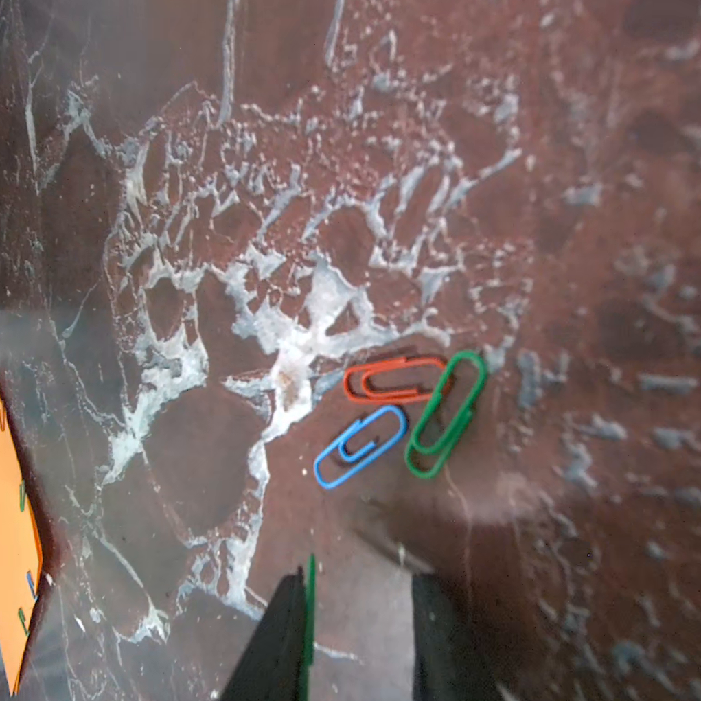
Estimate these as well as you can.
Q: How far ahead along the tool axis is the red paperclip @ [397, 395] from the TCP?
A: 0.020 metres
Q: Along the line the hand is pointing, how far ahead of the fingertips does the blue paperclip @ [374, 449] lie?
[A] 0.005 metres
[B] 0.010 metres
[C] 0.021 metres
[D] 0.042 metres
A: [C]
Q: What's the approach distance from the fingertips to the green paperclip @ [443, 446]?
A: 0.011 metres
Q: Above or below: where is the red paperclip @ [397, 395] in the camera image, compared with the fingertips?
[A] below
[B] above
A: [B]
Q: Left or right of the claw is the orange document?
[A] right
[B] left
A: [B]
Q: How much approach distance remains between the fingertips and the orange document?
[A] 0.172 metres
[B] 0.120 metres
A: [A]
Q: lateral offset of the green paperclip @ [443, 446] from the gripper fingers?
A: 0.017 metres to the right
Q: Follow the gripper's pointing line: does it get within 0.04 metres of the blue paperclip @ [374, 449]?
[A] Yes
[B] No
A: [A]
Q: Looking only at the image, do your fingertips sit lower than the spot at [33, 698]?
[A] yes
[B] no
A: [B]
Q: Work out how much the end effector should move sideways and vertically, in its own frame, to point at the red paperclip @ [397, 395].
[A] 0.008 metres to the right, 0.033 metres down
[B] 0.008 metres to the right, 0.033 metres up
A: [B]
